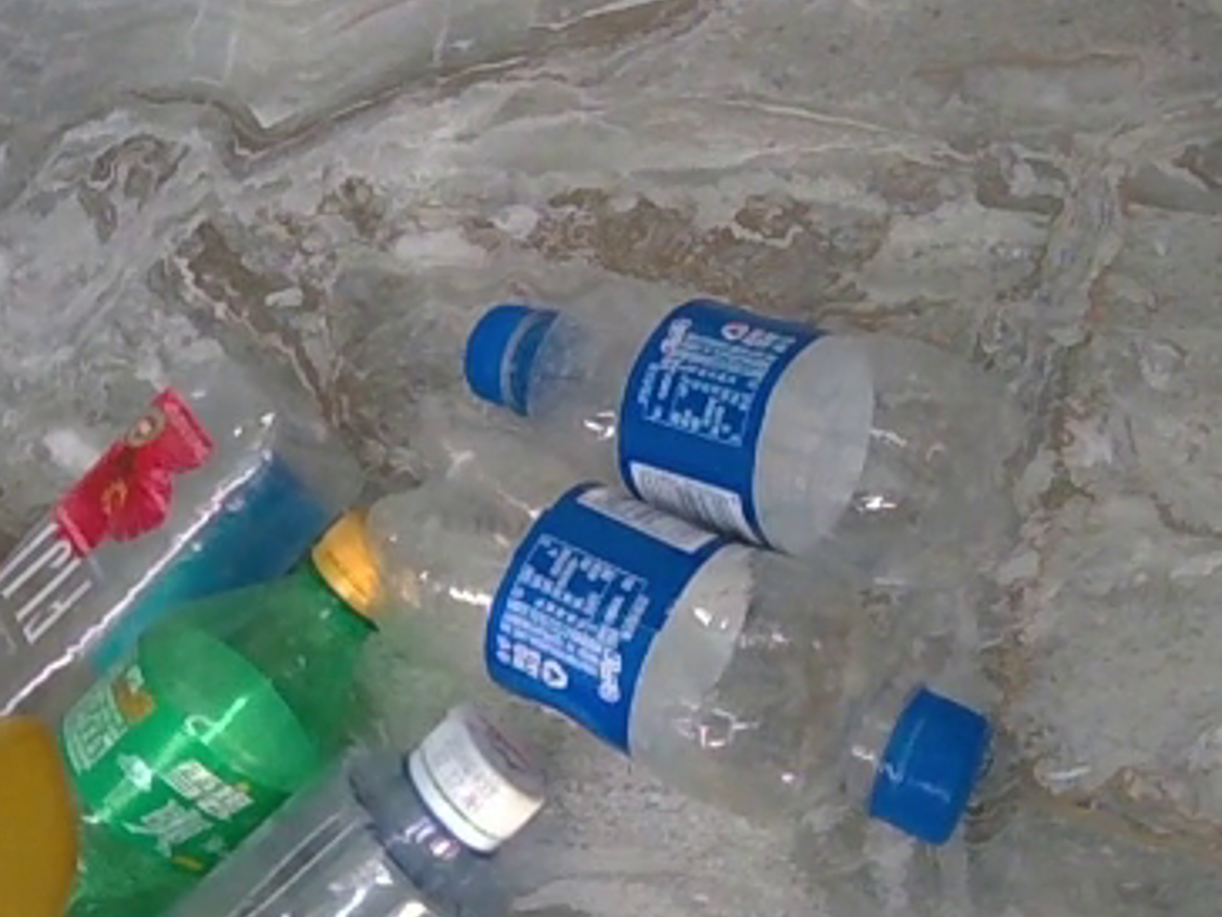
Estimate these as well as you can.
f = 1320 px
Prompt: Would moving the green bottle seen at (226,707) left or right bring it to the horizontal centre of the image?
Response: right

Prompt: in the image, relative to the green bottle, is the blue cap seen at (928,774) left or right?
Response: right

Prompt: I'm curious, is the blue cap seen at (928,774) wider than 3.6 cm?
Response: no

